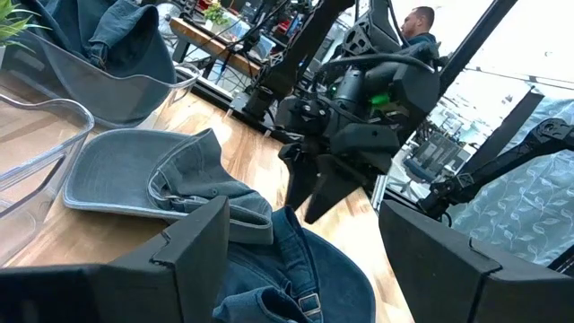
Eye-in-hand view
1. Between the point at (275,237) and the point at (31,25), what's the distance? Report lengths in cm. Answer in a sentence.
In the real scene, the point at (275,237) and the point at (31,25) are separated by 36.0 cm, point to point.
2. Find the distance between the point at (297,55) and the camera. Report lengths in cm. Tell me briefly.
The depth of the point at (297,55) is 65.8 cm.
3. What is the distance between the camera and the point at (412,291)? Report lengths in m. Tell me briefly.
The point at (412,291) is at a depth of 0.086 m.
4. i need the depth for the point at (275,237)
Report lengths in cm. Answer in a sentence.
Seen from the camera, the point at (275,237) lies at a depth of 34.3 cm.
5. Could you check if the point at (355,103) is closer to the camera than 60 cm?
yes
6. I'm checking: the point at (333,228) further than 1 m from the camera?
no
